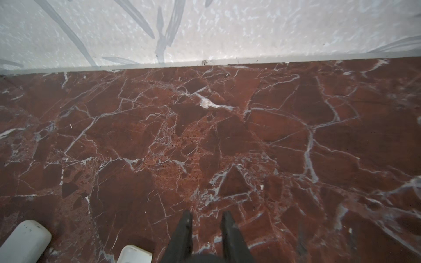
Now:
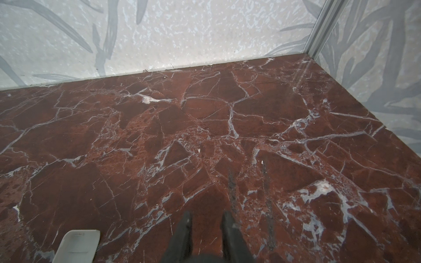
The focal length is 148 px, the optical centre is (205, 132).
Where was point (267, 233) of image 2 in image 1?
out of view
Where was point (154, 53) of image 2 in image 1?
[218, 42]
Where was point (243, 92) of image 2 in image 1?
[331, 112]
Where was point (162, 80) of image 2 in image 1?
[224, 78]
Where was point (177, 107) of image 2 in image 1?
[239, 119]
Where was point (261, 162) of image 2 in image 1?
[349, 229]
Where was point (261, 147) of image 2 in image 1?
[352, 207]
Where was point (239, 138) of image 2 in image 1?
[318, 183]
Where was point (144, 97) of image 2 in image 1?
[202, 99]
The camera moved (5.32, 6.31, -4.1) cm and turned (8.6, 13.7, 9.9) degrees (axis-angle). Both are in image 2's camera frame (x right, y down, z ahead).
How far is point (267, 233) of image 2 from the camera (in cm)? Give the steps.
In image 1: out of view, so can't triangulate
Depth by eye ≈ 18.1 cm
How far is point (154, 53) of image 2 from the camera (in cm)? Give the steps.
In image 1: (218, 42)
Lens distortion: small, but non-square pixels can throw off triangulation
Depth by eye ≈ 39.5 cm
